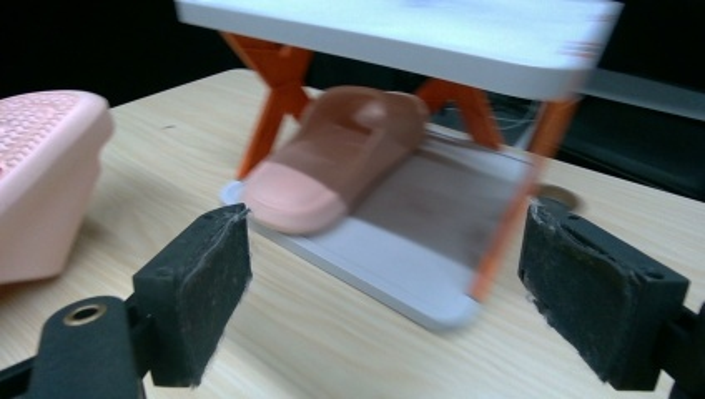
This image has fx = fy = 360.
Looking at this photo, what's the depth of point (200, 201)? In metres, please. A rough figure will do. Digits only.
0.34
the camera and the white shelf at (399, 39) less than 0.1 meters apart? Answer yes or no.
no
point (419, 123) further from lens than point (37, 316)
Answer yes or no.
yes
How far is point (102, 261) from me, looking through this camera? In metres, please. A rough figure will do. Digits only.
0.28
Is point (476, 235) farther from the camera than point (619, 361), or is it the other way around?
point (476, 235)
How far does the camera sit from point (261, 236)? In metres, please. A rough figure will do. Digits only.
0.31
